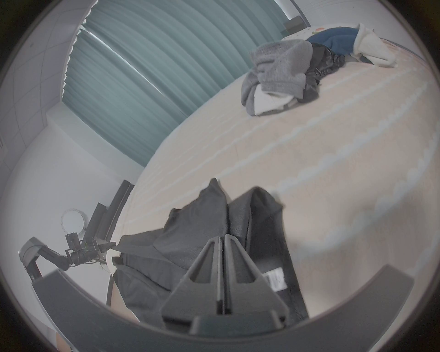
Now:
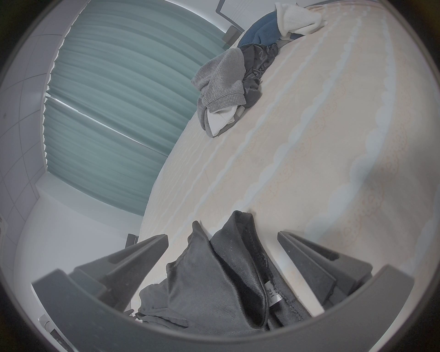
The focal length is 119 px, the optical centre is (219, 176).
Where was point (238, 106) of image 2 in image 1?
[293, 98]
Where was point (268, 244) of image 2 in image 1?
[288, 236]
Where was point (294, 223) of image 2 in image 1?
[320, 226]
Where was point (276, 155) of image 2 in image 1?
[321, 160]
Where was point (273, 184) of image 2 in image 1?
[311, 185]
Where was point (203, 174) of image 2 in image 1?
[232, 147]
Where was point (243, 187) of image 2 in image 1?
[278, 176]
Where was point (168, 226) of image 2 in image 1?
[173, 185]
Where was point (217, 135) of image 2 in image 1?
[258, 115]
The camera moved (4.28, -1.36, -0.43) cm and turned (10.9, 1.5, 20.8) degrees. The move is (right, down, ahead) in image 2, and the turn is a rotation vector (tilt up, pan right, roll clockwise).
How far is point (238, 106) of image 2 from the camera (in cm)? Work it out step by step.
Match in image 1: (293, 98)
Lens distortion: too large to triangulate
Depth: about 22.2 cm
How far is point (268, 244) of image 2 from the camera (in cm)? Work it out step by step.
Match in image 1: (288, 236)
Lens distortion: too large to triangulate
Depth: about 9.7 cm
